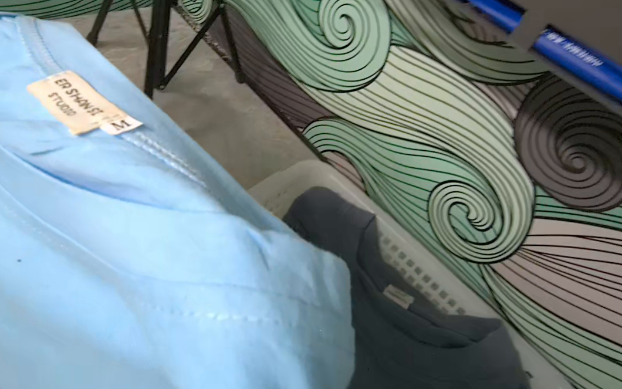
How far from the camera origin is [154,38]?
540 mm

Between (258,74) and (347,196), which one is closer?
(347,196)

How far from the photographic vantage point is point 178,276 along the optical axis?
102mm

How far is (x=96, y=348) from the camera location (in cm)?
12.8

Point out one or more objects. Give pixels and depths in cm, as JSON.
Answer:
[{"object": "white basket", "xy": [430, 271], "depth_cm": 54.2}, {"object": "slate grey folded t-shirt", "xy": [430, 379], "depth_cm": 43.5}]

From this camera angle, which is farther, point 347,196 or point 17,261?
point 347,196

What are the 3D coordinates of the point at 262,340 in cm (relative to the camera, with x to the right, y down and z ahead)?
(-1.2, 3.0, 9.5)

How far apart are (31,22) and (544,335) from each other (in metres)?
0.63

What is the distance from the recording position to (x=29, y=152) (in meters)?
0.13

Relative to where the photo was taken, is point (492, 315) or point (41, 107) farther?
point (492, 315)

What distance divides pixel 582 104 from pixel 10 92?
0.51 meters

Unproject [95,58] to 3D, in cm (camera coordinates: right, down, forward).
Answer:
(-8.2, -4.8, 13.7)

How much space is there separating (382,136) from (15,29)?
518 millimetres

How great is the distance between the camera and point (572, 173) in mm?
472

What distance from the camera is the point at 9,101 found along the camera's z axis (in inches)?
5.29

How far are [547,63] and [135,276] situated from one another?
308 mm

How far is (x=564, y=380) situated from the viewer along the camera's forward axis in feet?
1.75

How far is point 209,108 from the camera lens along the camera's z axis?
56.6 cm
